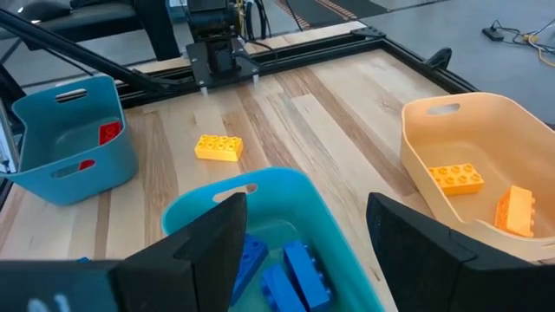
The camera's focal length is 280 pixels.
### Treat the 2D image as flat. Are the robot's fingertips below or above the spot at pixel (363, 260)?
above

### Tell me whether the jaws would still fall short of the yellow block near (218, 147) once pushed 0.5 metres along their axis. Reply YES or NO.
NO

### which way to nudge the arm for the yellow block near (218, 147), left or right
left

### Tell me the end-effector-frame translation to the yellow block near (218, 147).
left 0.102 metres / down 0.072 metres / forward 0.290 metres

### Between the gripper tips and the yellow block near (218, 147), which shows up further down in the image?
the gripper tips

